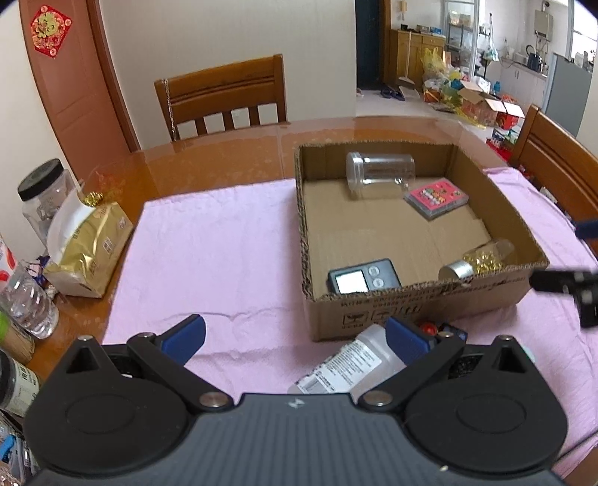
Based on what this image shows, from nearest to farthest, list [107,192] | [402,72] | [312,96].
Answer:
[107,192] → [312,96] → [402,72]

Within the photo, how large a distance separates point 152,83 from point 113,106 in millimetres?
345

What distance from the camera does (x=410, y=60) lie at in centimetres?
279.2

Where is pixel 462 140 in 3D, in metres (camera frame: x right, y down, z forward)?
(0.384, -0.257, 0.520)

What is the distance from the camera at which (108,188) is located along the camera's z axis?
1.577 ft

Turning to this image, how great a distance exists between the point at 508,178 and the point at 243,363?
21.34 inches

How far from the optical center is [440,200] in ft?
1.110

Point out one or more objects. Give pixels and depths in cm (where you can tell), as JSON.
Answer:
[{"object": "water bottle", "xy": [26, 295]}, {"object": "cardboard box", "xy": [418, 303], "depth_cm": 21.0}, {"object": "pink card pack", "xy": [437, 197], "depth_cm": 34.2}, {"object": "black digital timer", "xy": [364, 279], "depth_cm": 26.5}, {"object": "black-lidded jar", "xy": [45, 197]}, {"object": "gold tissue pack", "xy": [86, 246], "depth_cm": 28.6}]

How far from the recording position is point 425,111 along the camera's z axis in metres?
2.578

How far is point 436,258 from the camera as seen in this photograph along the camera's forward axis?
0.952 ft

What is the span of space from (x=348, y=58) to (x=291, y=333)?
2082 mm

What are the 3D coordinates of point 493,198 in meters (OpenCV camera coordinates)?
(0.252, -0.068, 0.285)

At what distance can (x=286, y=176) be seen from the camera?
1.426ft

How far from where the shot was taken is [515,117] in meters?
2.222

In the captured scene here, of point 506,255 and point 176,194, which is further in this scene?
point 176,194

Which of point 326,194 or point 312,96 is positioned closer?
point 326,194

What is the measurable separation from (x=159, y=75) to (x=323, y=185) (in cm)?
194.0

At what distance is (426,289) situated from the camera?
0.195 m
